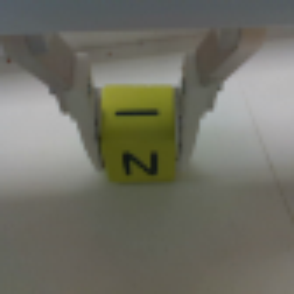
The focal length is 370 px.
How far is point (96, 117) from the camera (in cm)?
16.6
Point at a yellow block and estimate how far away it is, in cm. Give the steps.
Location: (145, 145)
Endpoints: (140, 85), (140, 180)
Span in the image = 180 - 85 = 95 px
Actual span: about 4.5 cm
Distance from the camera = focal length * actual span / span in the image = 370 * 4.5 / 95 = 17.5 cm
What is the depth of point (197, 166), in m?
0.192
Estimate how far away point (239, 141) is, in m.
0.200
